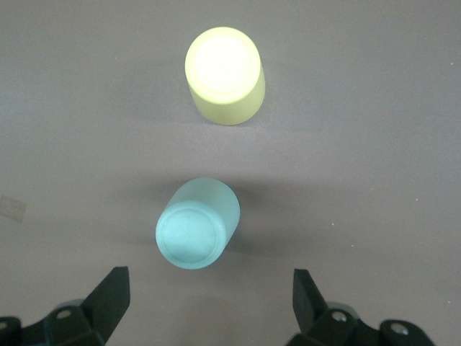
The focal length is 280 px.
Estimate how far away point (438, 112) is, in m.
0.281
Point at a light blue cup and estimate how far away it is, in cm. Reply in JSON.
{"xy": [197, 223], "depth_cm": 21.5}
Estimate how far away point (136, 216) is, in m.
0.304
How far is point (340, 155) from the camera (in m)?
0.289
